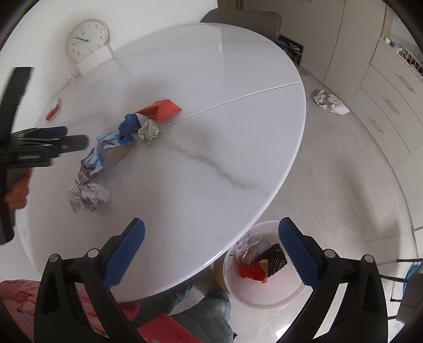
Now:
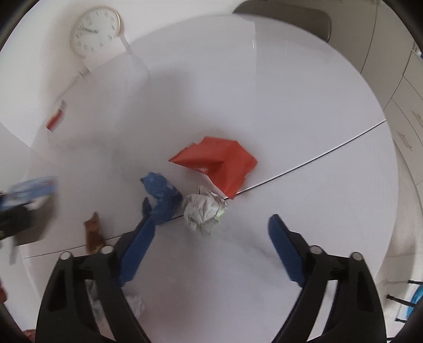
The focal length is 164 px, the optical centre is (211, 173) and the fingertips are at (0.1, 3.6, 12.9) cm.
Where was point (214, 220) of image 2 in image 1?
[153, 135]
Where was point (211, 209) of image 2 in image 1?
[152, 127]
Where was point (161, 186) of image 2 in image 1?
[130, 121]
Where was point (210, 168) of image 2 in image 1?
[153, 112]
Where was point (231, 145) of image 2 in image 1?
[165, 101]
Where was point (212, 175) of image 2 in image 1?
[155, 117]
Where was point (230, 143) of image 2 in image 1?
[164, 100]
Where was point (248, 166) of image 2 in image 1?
[174, 110]
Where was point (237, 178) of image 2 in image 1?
[165, 114]
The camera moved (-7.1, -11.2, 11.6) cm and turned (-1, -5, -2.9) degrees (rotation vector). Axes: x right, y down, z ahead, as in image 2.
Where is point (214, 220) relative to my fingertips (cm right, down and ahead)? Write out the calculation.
In image 1: (153, 135)
Lens distortion: too large to triangulate
Depth by eye ~ 14.2 cm
Right of the camera = (x - centre x) * depth / focal length = (214 - 211) * 14.2 / 164 = 0.3 cm
Down from the camera = (y - centre y) * depth / focal length = (220 - 173) * 14.2 / 164 = 4.1 cm
From the fingertips = (right, down, depth) - fingertips = (0.3, 4.1, 14.2) - (0.1, 3.6, 12.9) = (0.2, 0.5, 1.3) cm
If I closed now, would that point be between the fingertips? maybe
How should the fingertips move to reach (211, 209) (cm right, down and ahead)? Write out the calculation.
In image 1: (152, 127)
Lens distortion: too large to triangulate
Depth by eye ~ 13.8 cm
Right of the camera = (x - centre x) * depth / focal length = (211 - 211) * 13.8 / 164 = 0.0 cm
Down from the camera = (y - centre y) * depth / focal length = (209 - 173) * 13.8 / 164 = 3.0 cm
From the fingertips = (right, down, depth) - fingertips = (0.0, 3.0, 13.8) - (0.1, 3.6, 12.9) = (-0.1, -0.6, 0.9) cm
If I closed now, would that point be between the fingertips? maybe
